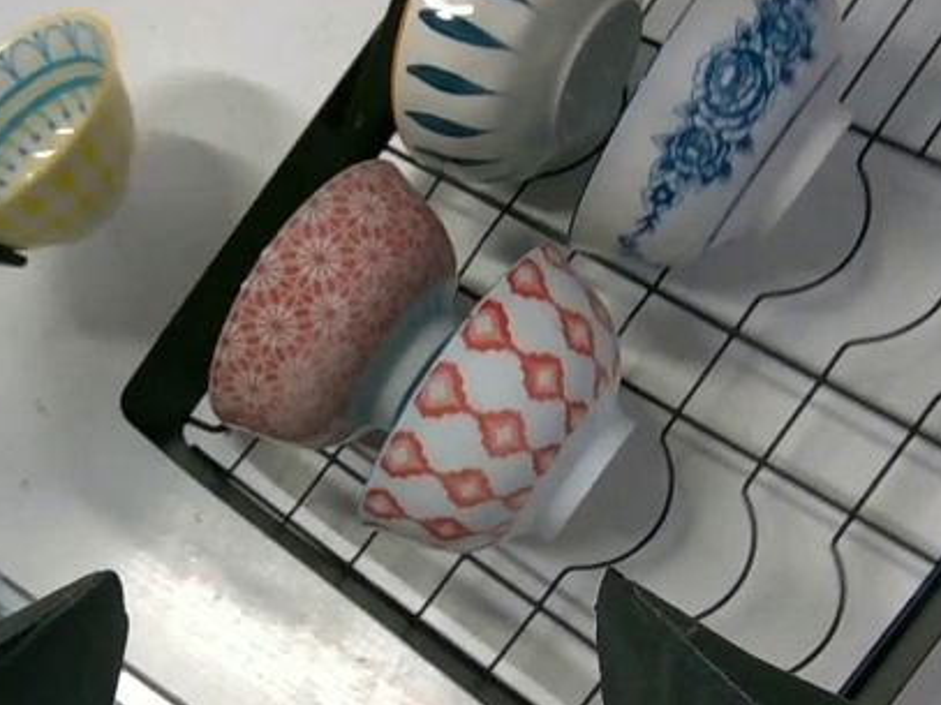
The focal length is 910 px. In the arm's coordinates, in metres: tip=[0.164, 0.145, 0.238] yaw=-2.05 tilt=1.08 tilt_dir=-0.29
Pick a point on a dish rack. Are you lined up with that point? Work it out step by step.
Dish rack: pixel (861, 389)
Spot straight below the gripper: (570, 621)
Gap right in the picture: about 0.110 m
Gap up in the picture: about 0.086 m
Picture right, in the arm's axes = (cos(yaw), sin(yaw)) = (cos(-2.05), sin(-2.05)) = (-0.461, -0.887)
Picture up, in the arm's axes = (-sin(yaw), cos(yaw)) = (0.887, -0.461)
Move = gap right * picture right + gap up * picture up = 0.110 * (-0.461, -0.887) + 0.086 * (0.887, -0.461) = (0.026, -0.137) m
New position = tip + move = (0.164, 0.145) + (0.026, -0.137) = (0.190, 0.008) m
Distance to move = sqrt(0.026^2 + (-0.137)^2) = 0.139 m
Lined up (within 0.02 m)? 0.139 >= 0.02, so no
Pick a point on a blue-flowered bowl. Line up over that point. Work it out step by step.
Blue-flowered bowl: pixel (736, 116)
Spot straight below the gripper: (570, 621)
Gap right in the picture: about 0.068 m
Gap up in the picture: about 0.145 m
Picture right, in the arm's axes = (cos(yaw), sin(yaw)) = (cos(-2.05), sin(-2.05)) = (-0.461, -0.887)
Picture up, in the arm's axes = (-sin(yaw), cos(yaw)) = (0.887, -0.461)
Move = gap right * picture right + gap up * picture up = 0.068 * (-0.461, -0.887) + 0.145 * (0.887, -0.461) = (0.097, -0.127) m
New position = tip + move = (0.164, 0.145) + (0.097, -0.127) = (0.261, 0.018) m
Distance to move = sqrt(0.097^2 + (-0.127)^2) = 0.160 m
Already lined up (within 0.02 m)? 0.160 >= 0.02, so no
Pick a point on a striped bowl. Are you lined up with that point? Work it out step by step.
Striped bowl: pixel (521, 24)
Spot straight below the gripper: (570, 621)
Gap right in the picture: about 0.005 m (as if seen from straight overhead; perspective puts the point's pixel left of the landing spot)
Gap up in the picture: about 0.192 m
Picture right, in the arm's axes = (cos(yaw), sin(yaw)) = (cos(-2.05), sin(-2.05)) = (-0.461, -0.887)
Picture up, in the arm's axes = (-sin(yaw), cos(yaw)) = (0.887, -0.461)
Move = gap right * picture right + gap up * picture up = 0.005 * (-0.461, -0.887) + 0.192 * (0.887, -0.461) = (0.168, -0.093) m
New position = tip + move = (0.164, 0.145) + (0.168, -0.093) = (0.332, 0.052) m
Distance to move = sqrt(0.168^2 + (-0.093)^2) = 0.192 m
Lined up (within 0.02 m)? 0.192 >= 0.02, so no
